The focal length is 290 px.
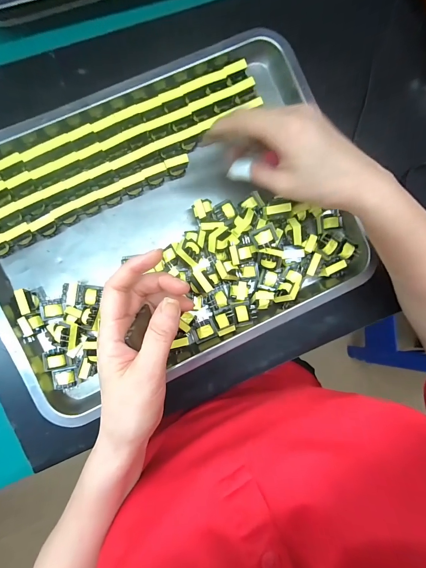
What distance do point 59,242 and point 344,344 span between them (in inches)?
44.25

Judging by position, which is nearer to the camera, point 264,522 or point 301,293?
point 264,522

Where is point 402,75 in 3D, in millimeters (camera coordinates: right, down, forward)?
(234, -258, 403)

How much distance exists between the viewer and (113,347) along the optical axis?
0.19 metres

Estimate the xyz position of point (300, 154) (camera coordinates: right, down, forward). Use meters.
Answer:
(0.068, -0.101, 0.244)

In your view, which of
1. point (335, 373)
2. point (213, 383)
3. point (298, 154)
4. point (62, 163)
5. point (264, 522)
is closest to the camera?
point (264, 522)

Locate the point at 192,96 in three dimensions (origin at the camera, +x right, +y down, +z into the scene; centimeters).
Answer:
(-2.3, -18.9, 30.7)

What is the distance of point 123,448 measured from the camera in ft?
0.63

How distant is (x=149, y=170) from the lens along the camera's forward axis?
297mm

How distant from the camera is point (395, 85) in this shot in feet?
1.35

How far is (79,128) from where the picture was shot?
280 mm

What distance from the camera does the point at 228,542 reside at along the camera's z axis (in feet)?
0.59

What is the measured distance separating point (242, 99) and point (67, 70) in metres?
0.18

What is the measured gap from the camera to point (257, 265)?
320 millimetres

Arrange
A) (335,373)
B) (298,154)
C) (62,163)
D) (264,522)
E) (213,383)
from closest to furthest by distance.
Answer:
(264,522) → (298,154) → (62,163) → (213,383) → (335,373)

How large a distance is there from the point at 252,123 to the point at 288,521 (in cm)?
28.7

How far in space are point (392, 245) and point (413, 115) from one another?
24.7 centimetres

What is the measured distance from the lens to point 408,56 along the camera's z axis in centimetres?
39.2

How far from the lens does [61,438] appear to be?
272mm

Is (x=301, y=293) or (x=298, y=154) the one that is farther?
(x=301, y=293)

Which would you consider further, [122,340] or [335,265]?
[335,265]

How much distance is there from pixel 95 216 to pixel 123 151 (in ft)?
0.23

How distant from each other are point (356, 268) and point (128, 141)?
0.28 meters
